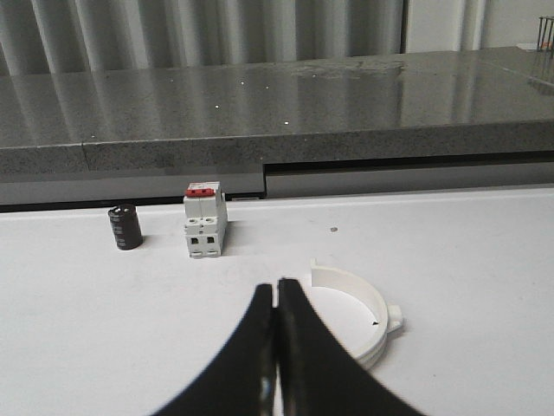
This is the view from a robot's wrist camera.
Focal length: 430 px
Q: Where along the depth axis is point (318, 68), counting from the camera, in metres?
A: Approximately 0.956 metres.
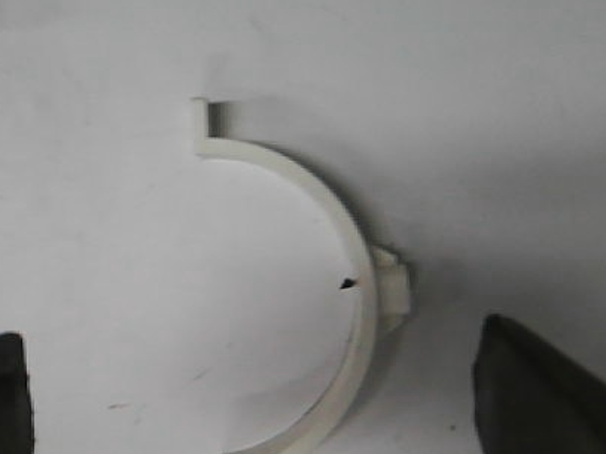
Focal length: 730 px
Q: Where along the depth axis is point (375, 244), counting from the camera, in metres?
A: Approximately 0.281 metres.
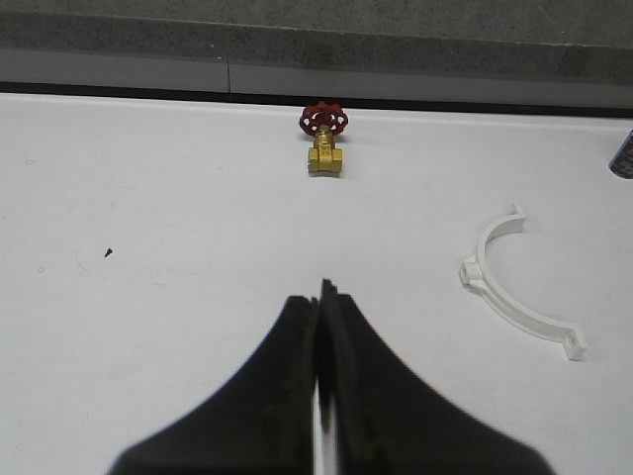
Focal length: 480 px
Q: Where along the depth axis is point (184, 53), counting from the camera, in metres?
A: Approximately 0.527 metres.
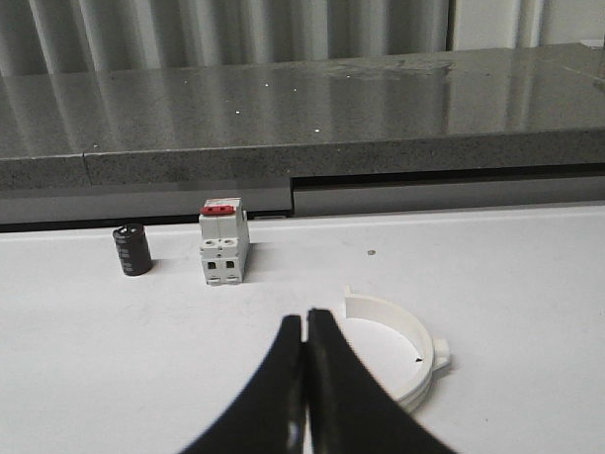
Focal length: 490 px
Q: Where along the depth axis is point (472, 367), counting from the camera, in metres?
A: Approximately 0.358 metres.
